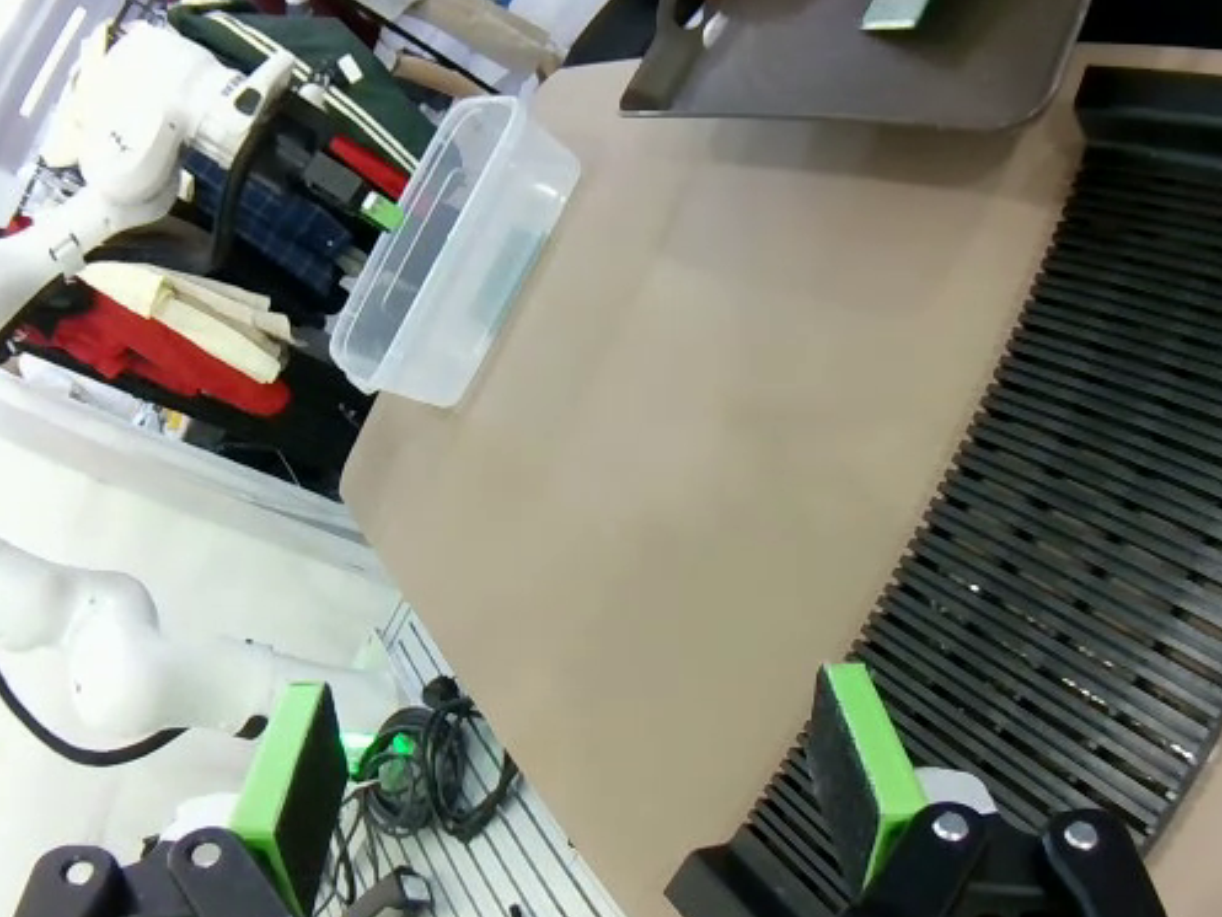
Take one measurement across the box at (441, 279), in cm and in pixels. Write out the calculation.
Physical size ~ 29.9 cm
Endpoints: (382, 390), (530, 115)
Size in pixels = sqrt((530 - 382)**2 + (390 - 115)**2) = 312 px
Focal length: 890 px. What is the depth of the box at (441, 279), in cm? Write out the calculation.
Distance from the camera = focal length * physical size / size in pixels = 890 * 29.9 / 312 = 85.3 cm
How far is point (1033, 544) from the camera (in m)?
0.357
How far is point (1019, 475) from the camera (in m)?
0.375
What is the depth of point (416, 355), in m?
0.851
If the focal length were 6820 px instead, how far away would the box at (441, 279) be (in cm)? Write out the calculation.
Distance from the camera = focal length * physical size / size in pixels = 6820 * 29.9 / 312 = 653.6 cm
